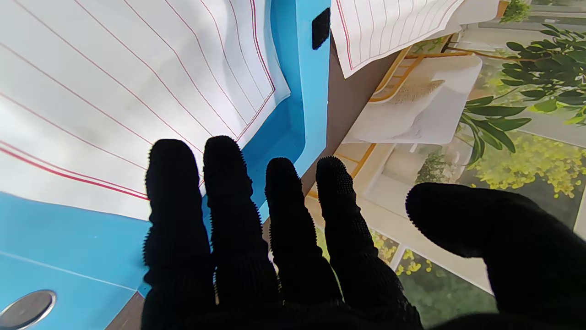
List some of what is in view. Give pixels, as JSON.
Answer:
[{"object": "lined sheet", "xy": [388, 28]}]

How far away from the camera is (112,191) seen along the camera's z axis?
150mm

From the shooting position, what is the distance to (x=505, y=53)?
0.61 m

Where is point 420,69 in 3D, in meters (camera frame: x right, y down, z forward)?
(0.322, -0.247, 0.665)

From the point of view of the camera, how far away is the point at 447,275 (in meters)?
0.41

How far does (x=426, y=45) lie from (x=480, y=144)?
1.220 feet

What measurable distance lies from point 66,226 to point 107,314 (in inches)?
4.18

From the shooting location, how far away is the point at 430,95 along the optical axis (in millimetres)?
603

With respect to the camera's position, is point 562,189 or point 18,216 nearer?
point 18,216

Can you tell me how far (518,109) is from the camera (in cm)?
52.0

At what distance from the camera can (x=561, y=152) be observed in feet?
1.47

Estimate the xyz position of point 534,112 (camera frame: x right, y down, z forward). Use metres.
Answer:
(0.484, -0.103, 0.506)

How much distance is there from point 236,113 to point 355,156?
1.234 ft

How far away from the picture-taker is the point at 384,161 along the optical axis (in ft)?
1.75

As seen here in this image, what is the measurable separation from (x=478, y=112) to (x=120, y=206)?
64.4 centimetres

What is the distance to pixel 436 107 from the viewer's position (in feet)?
1.89

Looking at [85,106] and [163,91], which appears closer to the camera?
[85,106]
